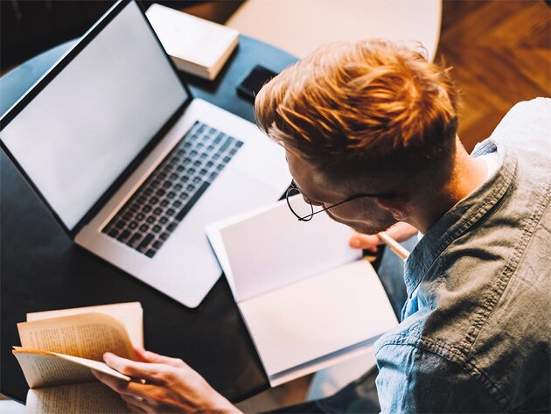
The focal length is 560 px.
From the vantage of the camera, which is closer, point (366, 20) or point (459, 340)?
point (459, 340)

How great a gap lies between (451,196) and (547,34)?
5.42 feet

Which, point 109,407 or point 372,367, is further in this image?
point 372,367

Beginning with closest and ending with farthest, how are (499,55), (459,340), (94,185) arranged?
(459,340) < (94,185) < (499,55)

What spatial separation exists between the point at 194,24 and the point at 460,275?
0.77 m

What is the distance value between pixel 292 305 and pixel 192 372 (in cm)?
20

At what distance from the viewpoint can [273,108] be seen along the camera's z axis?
70 centimetres

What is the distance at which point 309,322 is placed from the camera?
0.93m

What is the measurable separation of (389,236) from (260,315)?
10.7 inches

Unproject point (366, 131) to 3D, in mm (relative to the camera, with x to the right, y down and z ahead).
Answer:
(105, -87, 649)

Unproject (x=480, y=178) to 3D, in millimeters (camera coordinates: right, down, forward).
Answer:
(279, -39, 761)

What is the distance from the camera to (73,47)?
0.87 meters

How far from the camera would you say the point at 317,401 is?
1.22 metres

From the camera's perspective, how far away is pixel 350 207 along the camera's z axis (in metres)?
0.76

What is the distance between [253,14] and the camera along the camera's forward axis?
1.57 m

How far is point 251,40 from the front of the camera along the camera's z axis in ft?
4.04

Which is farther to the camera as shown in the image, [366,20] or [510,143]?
[366,20]

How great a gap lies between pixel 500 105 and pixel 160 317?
58.4 inches

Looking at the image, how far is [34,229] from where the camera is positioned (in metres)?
1.02

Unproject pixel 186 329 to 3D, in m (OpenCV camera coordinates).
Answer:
(-0.15, 0.21, 0.94)

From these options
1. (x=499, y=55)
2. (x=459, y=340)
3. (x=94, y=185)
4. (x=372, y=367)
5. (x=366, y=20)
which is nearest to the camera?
(x=459, y=340)

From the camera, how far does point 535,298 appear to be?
70 centimetres

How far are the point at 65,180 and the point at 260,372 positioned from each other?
453 mm
